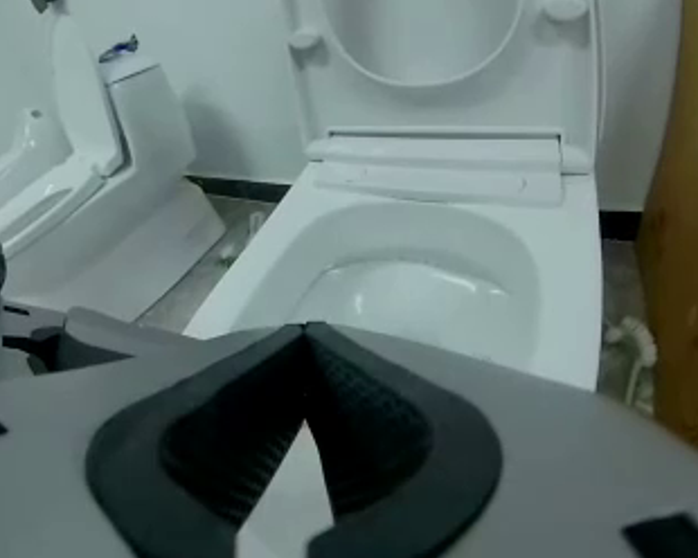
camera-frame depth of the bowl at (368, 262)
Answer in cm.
48.5 cm
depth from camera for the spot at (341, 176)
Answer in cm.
43.3 cm
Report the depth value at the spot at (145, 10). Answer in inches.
28.3 in
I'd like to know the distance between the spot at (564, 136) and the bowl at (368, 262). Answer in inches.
11.6 in
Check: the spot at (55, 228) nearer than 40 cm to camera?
no
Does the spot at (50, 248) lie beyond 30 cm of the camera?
yes
